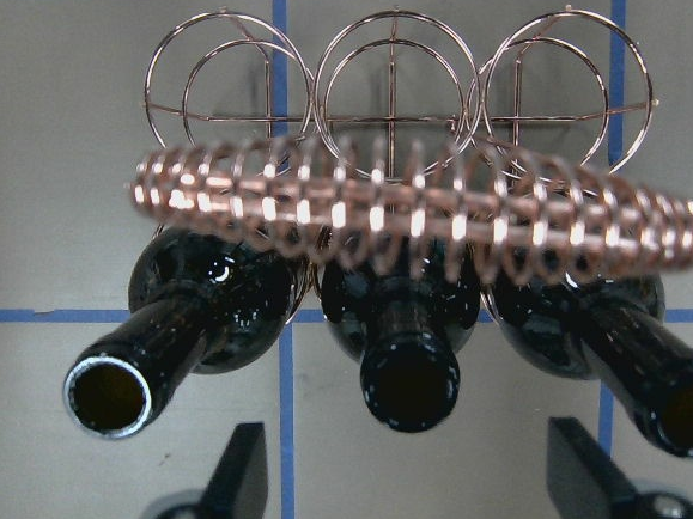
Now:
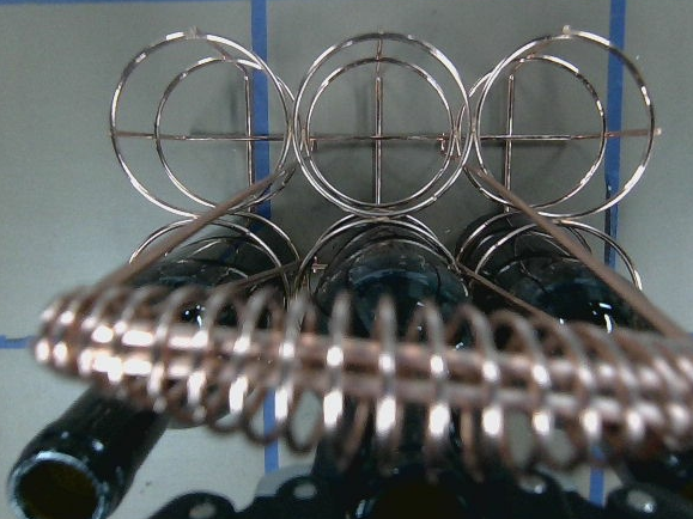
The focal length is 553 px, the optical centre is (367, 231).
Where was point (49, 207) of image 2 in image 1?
[79, 185]
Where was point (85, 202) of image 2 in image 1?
[113, 181]
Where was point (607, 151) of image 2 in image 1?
[609, 128]
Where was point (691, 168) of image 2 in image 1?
[690, 148]
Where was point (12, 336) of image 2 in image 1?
[40, 310]
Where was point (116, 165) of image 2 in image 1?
[143, 146]
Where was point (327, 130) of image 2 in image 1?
[343, 112]
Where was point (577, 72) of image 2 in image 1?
[580, 53]
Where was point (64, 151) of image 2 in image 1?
[93, 132]
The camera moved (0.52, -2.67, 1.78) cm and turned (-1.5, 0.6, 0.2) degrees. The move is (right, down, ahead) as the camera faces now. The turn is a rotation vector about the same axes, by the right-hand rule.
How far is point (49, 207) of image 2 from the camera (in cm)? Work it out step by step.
In image 1: (79, 185)
Lens distortion: small
With the camera's turn undone = (79, 185) rotated by (1.5, -0.6, -0.2) degrees = (71, 171)
Parallax in y = 171 − 207 = -36 px
Pixels from centre = 171 − 231 = -60 px
Depth = (focal length × move down − pixels from centre × move ahead) / parallax = (553 × (-2.67) − (-60) × 1.78) / (-36) = (-1476.51 − (-106.8)) / (-36) = -1369.71 / (-36) = 38.0 cm
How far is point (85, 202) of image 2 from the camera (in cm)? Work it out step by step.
In image 1: (113, 181)
Lens distortion: small
With the camera's turn undone = (113, 181) rotated by (1.5, -0.6, -0.2) degrees = (105, 167)
Parallax in y = 167 − 202 = -35 px
Pixels from centre = 167 − 231 = -64 px
Depth = (focal length × move down − pixels from centre × move ahead) / parallax = (553 × (-2.67) − (-64) × 1.78) / (-35) = (-1476.51 − (-113.92)) / (-35) = -1362.59 / (-35) = 38.9 cm
